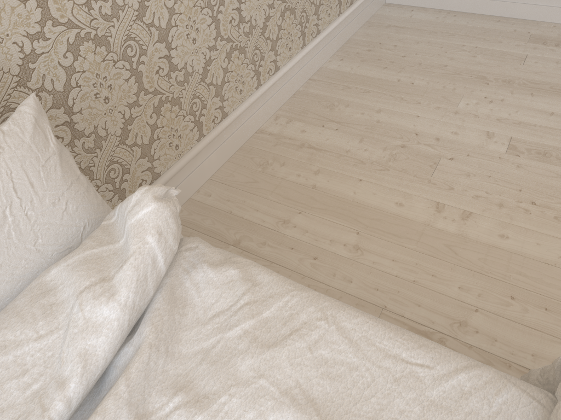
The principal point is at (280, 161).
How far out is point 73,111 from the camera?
47.0 inches

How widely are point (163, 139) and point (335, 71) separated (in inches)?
41.2

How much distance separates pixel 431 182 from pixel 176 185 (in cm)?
86

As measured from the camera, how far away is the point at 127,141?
1.38 metres

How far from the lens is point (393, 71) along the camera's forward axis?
2224 millimetres

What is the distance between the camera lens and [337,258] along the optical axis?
1415 mm

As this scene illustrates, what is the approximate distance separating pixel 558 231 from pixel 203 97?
1.17 meters

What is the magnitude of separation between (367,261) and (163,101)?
0.77m

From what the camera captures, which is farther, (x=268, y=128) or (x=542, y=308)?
(x=268, y=128)

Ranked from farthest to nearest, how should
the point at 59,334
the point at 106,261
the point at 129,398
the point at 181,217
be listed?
the point at 181,217
the point at 106,261
the point at 59,334
the point at 129,398

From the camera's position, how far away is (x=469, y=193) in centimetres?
157

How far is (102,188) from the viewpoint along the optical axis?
1.34 m

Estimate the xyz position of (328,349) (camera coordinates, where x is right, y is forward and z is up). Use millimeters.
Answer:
(68, 683, -266)

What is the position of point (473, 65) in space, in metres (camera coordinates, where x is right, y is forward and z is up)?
(0.88, 2.20, 0.43)

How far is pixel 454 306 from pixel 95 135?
1.04 meters

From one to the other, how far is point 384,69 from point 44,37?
1551 mm

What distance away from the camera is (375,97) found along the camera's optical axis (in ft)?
6.80

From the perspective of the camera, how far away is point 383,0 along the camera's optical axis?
2.82 m

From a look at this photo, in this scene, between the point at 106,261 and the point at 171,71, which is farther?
the point at 171,71

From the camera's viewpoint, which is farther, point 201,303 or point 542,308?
point 542,308

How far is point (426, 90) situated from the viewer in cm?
207

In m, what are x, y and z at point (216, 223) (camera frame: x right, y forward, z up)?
(-0.21, 1.57, -0.20)

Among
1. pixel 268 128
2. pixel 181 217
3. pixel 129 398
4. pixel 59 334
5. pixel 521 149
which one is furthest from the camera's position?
pixel 268 128
